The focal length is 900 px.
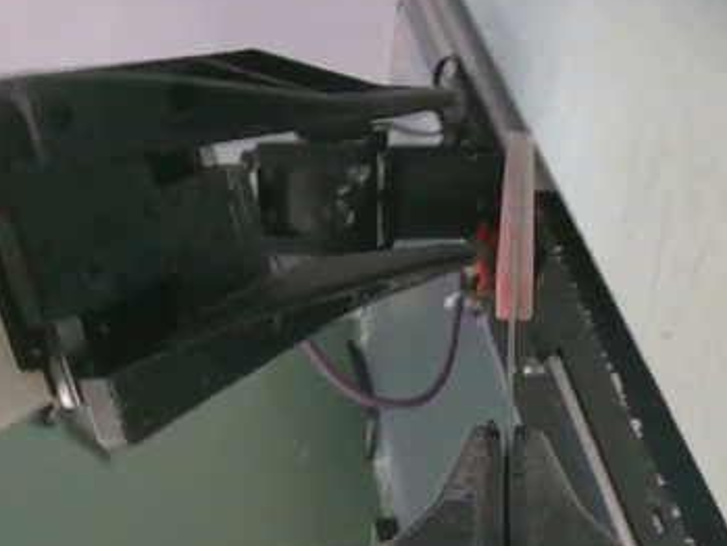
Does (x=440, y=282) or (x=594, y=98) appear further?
(x=440, y=282)

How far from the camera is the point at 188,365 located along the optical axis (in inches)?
10.26

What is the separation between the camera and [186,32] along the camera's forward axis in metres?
0.839

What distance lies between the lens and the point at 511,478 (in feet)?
0.381

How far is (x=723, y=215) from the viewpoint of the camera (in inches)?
13.11

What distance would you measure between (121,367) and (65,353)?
15mm

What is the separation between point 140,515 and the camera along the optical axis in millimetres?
1667

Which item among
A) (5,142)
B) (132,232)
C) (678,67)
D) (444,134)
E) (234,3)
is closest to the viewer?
(5,142)

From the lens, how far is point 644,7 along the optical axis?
39.2 centimetres

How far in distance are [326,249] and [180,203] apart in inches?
10.79

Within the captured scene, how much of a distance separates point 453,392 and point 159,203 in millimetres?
493

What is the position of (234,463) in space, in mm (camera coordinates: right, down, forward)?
(-234, 357, 1715)

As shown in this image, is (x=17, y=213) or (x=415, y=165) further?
(x=415, y=165)

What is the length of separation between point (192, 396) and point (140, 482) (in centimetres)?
149.2

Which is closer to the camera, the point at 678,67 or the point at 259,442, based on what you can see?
the point at 678,67

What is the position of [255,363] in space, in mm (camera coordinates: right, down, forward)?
(-30, 27, 270)

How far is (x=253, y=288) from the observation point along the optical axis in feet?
0.952

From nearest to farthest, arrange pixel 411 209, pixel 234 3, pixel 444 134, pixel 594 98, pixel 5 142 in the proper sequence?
pixel 5 142
pixel 594 98
pixel 411 209
pixel 444 134
pixel 234 3

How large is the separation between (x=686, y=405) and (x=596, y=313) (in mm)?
96

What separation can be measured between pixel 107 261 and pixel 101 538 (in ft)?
4.981

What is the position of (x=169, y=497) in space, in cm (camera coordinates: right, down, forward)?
(-34.4, 40.9, 168.3)

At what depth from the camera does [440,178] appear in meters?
0.570

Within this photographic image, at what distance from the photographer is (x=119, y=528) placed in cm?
165.8
